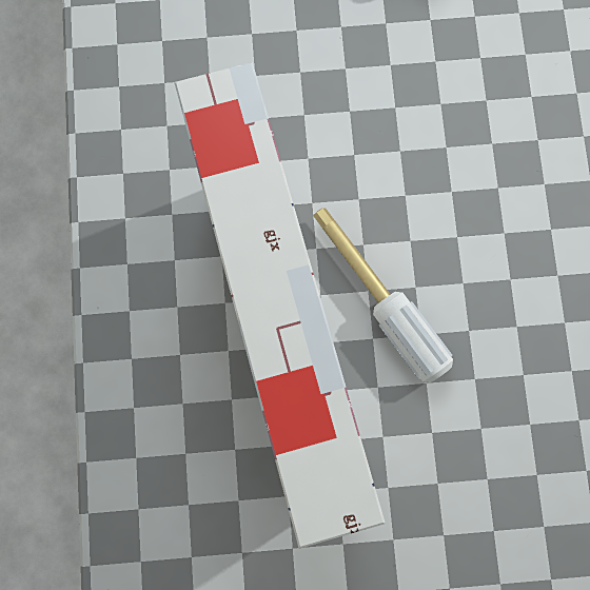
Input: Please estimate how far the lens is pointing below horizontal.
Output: around 81 degrees
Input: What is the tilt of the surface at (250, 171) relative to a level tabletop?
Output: around 0 degrees
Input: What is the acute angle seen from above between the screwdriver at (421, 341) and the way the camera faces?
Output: around 35 degrees
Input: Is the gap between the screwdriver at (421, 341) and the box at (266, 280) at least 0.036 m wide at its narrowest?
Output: no
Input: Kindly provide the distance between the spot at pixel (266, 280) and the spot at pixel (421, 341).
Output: around 0.141 m
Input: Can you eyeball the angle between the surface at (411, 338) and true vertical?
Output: around 82 degrees
